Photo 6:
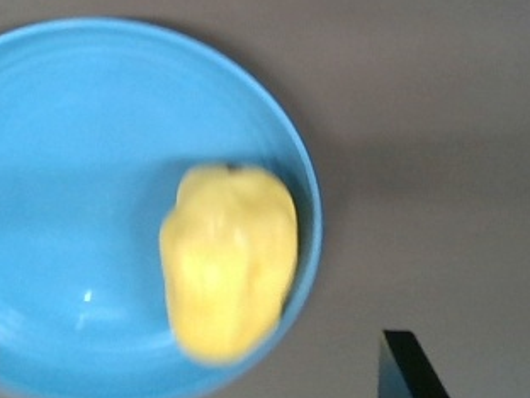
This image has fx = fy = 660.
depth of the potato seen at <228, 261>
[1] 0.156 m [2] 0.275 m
[2]
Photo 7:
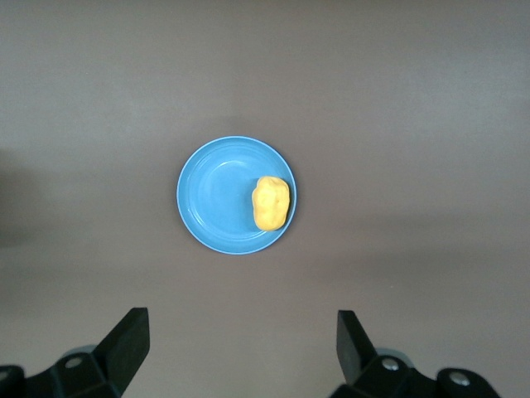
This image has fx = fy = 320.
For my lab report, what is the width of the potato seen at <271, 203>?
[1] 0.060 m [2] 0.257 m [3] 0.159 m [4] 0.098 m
[1]
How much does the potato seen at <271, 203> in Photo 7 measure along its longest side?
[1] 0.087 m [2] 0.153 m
[1]
